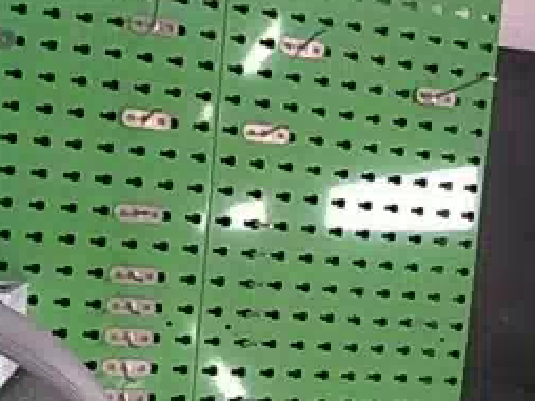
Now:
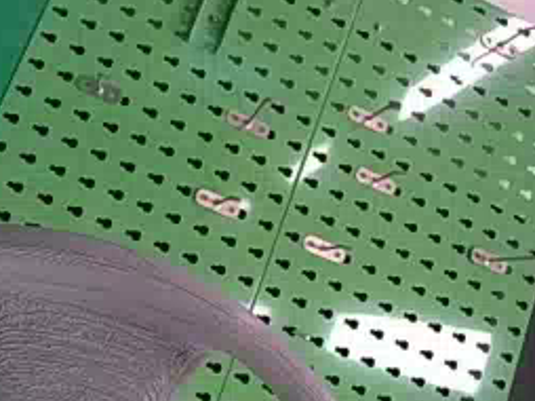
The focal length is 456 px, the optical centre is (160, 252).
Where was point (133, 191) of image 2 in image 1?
[58, 132]
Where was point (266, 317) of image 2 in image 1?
[225, 218]
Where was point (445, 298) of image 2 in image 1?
[399, 148]
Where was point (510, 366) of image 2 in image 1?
[476, 195]
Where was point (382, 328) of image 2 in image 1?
[342, 195]
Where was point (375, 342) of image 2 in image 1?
[339, 211]
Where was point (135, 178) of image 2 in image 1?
[56, 119]
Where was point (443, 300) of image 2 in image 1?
[397, 151]
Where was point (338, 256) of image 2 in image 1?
[282, 137]
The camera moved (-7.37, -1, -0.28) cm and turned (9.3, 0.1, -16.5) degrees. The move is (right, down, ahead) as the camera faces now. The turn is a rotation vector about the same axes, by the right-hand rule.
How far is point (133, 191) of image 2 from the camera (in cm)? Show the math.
In image 1: (58, 132)
Lens distortion: small
Corrected for the turn = (58, 132) rotated by (-9.3, -0.1, 16.5) degrees = (87, 184)
Shift in x = 87 − 133 = -46 px
Pixels from centre = 87 − 160 = -73 px
Depth = (focal length × move right − pixels from centre × move ahead) / shift = (456 × (-7.37) − (-73) × (-0.28)) / (-46) = (-3360.72 − 20.44) / (-46) = -3381.16 / (-46) = 73.5 cm
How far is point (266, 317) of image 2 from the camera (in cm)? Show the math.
In image 1: (225, 218)
Lens distortion: small
Corrected for the turn = (225, 218) rotated by (-9.3, -0.1, 16.5) degrees = (221, 311)
Shift in x = 221 − 266 = -45 px
Pixels from centre = 221 − 160 = 61 px
Depth = (focal length × move right − pixels from centre × move ahead) / shift = (456 × (-7.37) − 61 × (-0.28)) / (-45) = (-3360.72 − (-17.08)) / (-45) = -3343.64 / (-45) = 74.3 cm
